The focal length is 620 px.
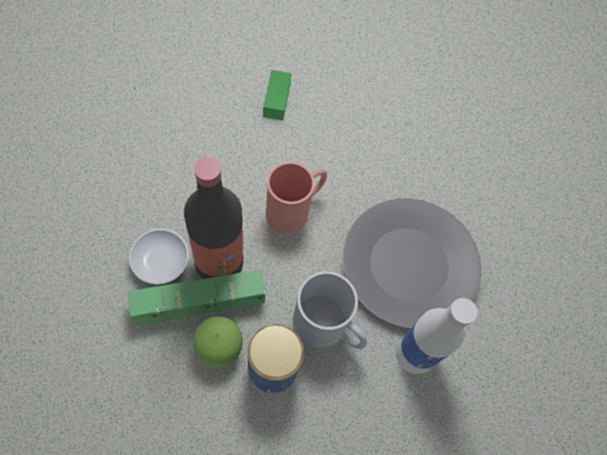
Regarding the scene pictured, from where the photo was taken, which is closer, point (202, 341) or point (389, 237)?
point (202, 341)

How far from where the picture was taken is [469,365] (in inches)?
36.70

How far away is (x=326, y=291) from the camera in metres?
0.929

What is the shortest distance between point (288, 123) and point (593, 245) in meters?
0.541

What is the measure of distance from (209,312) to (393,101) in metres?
0.499

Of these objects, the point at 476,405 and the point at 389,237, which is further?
the point at 389,237

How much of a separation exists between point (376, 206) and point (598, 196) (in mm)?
387

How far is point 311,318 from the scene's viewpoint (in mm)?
937

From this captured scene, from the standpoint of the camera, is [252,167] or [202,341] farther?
[252,167]

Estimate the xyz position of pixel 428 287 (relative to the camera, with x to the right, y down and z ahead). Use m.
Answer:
(0.194, 0.094, 0.972)

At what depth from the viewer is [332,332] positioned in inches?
33.19

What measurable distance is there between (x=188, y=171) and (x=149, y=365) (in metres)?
0.325

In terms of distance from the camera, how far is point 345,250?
38.12 inches

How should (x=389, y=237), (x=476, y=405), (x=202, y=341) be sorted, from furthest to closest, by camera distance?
(x=389, y=237) > (x=476, y=405) > (x=202, y=341)

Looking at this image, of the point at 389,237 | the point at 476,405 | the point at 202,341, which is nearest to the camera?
the point at 202,341

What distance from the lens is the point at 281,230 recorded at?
0.986 metres

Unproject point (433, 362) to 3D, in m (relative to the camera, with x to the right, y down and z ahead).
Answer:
(0.176, 0.182, 0.844)

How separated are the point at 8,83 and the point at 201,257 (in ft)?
1.719

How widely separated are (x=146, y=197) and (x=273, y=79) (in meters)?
0.302

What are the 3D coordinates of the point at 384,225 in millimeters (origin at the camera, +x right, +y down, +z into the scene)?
(130, -4, 1005)

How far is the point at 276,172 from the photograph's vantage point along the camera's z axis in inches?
36.59

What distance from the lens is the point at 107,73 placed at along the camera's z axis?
1092 millimetres

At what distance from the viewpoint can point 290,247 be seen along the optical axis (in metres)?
0.985
